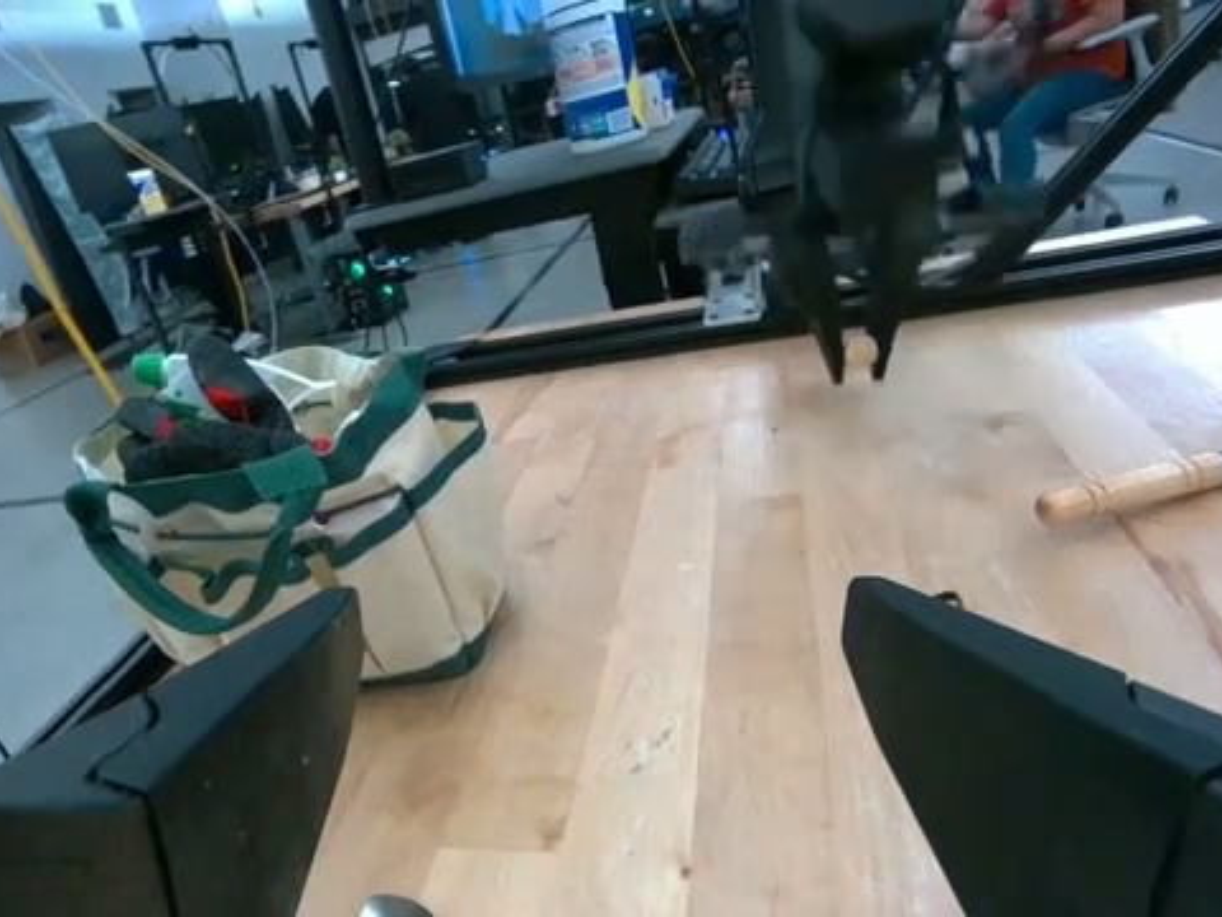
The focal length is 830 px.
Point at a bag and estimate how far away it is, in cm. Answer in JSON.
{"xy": [370, 518], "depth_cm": 32.8}
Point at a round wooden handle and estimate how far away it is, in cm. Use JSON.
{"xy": [1139, 487], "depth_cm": 38.0}
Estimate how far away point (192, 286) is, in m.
4.535
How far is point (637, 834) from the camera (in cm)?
29.0
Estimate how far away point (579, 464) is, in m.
0.581
